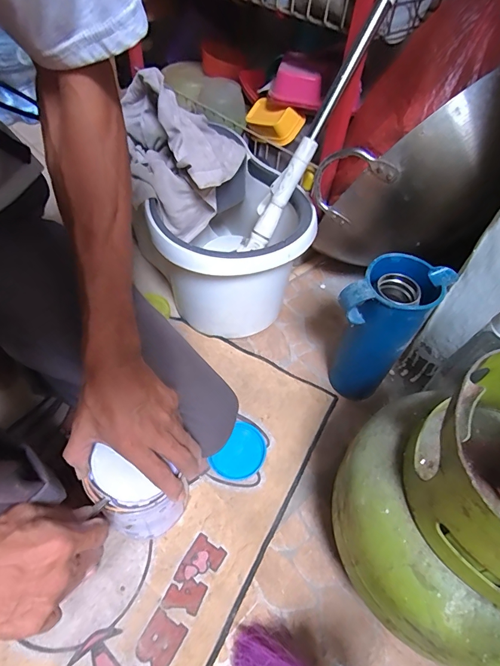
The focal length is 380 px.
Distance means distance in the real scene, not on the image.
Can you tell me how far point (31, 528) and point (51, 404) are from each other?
298 millimetres

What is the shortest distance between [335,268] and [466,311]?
0.33 m

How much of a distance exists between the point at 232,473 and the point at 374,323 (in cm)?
27.4

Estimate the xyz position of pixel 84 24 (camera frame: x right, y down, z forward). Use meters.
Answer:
(-0.113, -0.211, 0.258)

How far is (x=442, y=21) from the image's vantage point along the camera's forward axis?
543 mm

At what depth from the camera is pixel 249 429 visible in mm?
550

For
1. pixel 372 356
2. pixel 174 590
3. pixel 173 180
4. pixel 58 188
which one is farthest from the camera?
pixel 173 180

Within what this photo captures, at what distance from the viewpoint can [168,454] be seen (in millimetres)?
364

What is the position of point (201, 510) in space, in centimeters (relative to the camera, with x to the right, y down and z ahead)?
(-6.3, 22.8, 48.4)

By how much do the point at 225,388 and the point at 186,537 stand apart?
18.8 centimetres

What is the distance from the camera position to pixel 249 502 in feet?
1.62

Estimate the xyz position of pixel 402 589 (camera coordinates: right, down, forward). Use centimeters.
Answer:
(12.8, 21.5, 31.7)

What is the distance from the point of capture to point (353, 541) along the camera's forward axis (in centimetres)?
36.5

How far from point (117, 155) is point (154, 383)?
0.21m

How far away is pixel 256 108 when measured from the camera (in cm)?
78.6

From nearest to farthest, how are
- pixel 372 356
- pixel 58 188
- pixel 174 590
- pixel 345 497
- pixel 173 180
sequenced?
pixel 58 188
pixel 345 497
pixel 174 590
pixel 372 356
pixel 173 180

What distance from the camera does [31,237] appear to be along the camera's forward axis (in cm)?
40.6

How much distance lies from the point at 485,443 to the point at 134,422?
0.34 meters

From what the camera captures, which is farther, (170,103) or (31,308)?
(170,103)

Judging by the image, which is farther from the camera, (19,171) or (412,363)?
(412,363)

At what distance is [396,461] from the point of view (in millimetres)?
362

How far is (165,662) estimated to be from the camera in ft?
1.28

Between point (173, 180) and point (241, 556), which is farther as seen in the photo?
point (173, 180)
